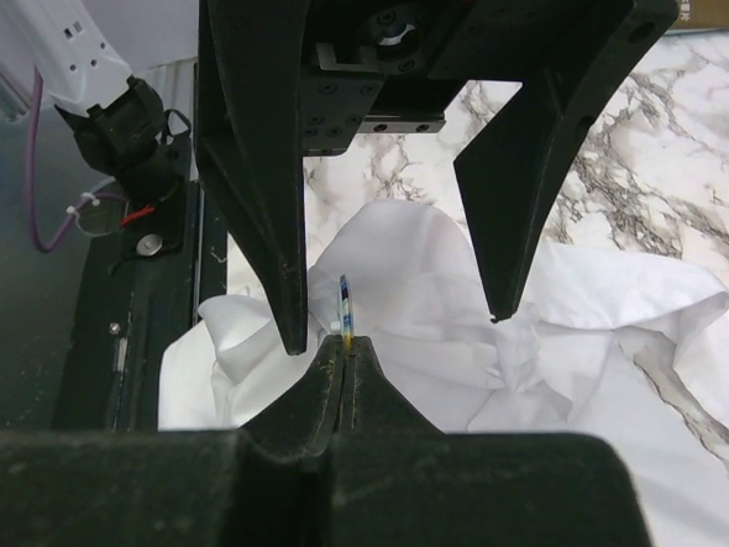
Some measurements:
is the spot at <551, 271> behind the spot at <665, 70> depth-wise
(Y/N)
N
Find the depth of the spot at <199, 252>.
52.9 centimeters
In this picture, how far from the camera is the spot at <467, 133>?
56.1 centimeters
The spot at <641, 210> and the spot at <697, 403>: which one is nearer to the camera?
the spot at <697, 403>
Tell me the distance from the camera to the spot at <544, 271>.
41.4 centimeters
